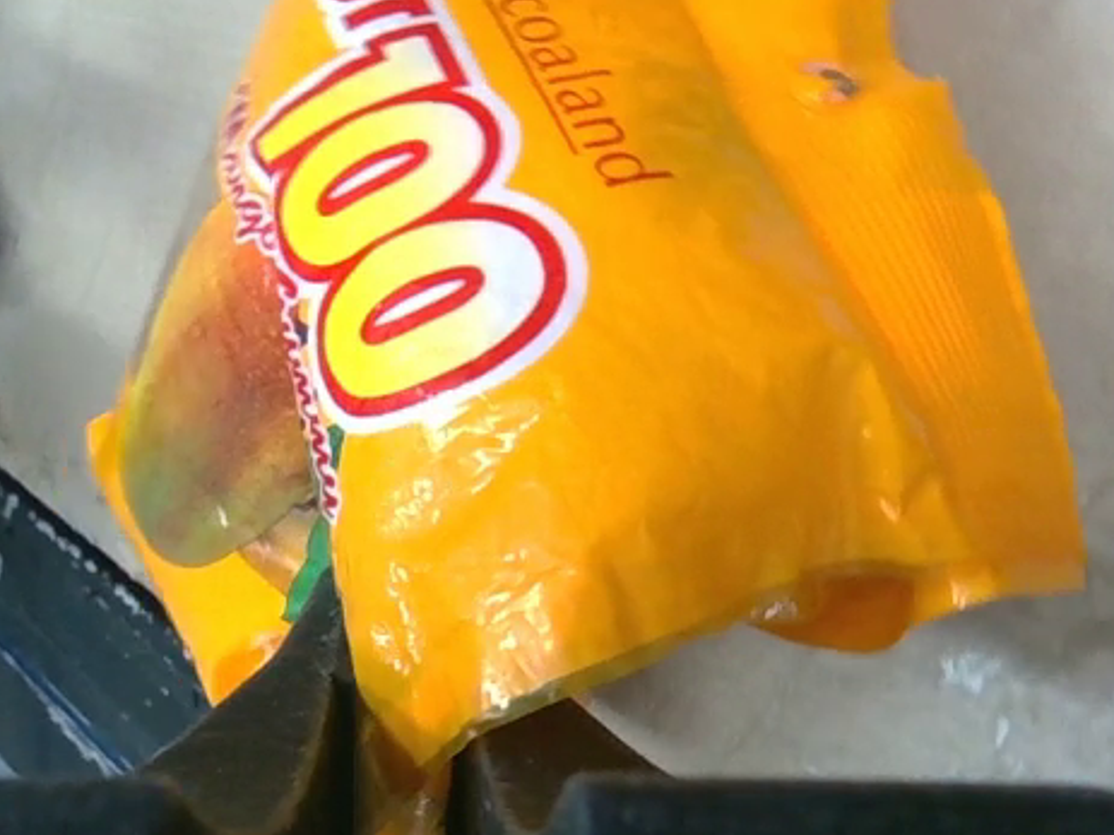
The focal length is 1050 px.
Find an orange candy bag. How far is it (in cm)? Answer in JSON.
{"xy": [588, 371], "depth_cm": 9.1}
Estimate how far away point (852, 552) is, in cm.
9.5
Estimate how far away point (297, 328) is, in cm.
11.1
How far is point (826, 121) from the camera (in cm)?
11.6
